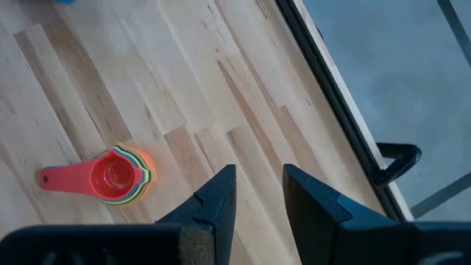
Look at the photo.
1. How much space is there between your fingertips and the red-orange measuring cup (mm)? A rough figure will do. Just the number.
301
